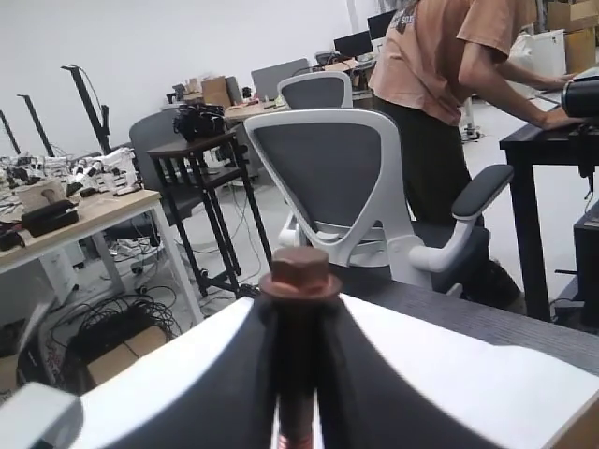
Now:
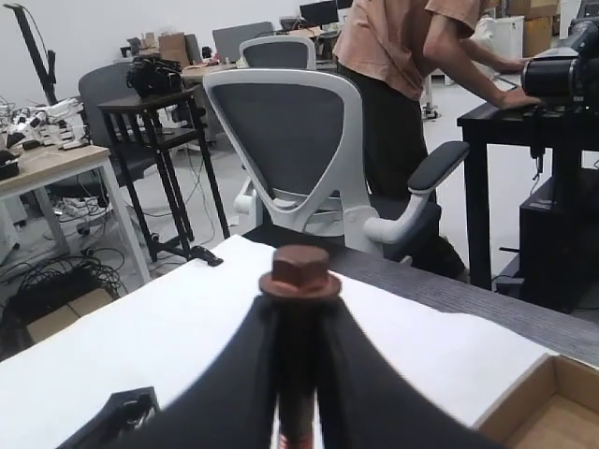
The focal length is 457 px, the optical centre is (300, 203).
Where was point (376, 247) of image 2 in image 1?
[424, 277]
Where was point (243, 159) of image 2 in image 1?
[285, 195]
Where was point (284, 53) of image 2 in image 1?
[321, 89]
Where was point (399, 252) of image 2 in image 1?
[448, 279]
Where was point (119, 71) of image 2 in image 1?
[166, 118]
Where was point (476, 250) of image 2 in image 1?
[530, 273]
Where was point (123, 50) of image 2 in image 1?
[168, 96]
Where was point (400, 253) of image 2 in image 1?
[449, 280]
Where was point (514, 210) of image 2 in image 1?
[568, 231]
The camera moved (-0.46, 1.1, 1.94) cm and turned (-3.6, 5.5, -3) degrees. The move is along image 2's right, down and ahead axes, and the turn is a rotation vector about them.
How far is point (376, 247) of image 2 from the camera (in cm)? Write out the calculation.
In image 1: (424, 277)
Lens distortion: small
Without the rotation = (424, 277) rotated by (3.6, -5.5, 3) degrees = (374, 252)
Parallax in y = 252 - 247 = 5 px, too small to triangulate
Estimated depth ≈ 122.1 cm
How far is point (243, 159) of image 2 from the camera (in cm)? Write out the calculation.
In image 1: (285, 195)
Lens distortion: small
Without the rotation = (285, 195) rotated by (3.6, -5.5, 3) degrees = (242, 164)
Parallax in y = 164 - 159 = 5 px, too small to triangulate
Estimated depth ≈ 131.2 cm
